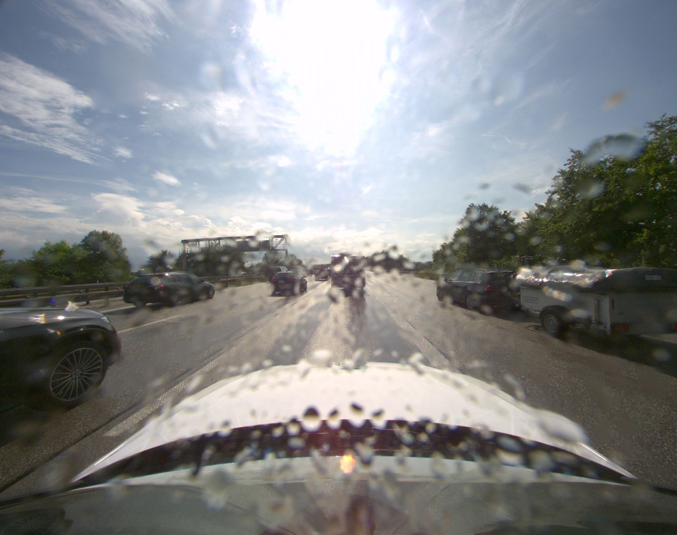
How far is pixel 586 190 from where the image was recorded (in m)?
16.4

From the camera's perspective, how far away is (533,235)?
23.1m

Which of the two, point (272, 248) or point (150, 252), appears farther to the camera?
point (150, 252)

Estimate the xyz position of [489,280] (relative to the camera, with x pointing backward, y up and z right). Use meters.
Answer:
(-7.62, -0.42, 4.40)

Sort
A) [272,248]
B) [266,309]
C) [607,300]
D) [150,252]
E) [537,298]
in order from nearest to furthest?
[607,300] → [537,298] → [266,309] → [272,248] → [150,252]

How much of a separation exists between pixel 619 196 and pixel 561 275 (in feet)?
43.5

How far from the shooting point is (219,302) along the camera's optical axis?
12080 millimetres

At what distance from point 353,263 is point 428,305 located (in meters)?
6.69

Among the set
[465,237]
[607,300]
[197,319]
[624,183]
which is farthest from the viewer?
[465,237]

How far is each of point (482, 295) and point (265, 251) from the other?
44.7 metres

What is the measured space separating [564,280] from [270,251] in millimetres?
46959

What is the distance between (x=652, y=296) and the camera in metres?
4.08

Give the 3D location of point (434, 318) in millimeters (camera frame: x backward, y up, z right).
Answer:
(-7411, -1503, 2676)

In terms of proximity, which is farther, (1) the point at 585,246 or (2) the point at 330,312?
(1) the point at 585,246

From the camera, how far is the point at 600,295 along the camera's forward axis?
4.48 metres

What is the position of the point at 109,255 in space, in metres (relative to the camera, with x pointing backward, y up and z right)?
(-38.60, 1.59, -35.55)

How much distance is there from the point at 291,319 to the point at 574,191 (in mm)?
20216

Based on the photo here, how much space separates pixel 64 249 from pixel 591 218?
6594 cm

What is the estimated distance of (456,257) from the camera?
110 ft

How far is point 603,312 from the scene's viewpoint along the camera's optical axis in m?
4.46

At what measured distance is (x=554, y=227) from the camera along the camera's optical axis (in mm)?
17871

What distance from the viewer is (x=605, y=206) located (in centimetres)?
1415

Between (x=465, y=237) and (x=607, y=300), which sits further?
(x=465, y=237)
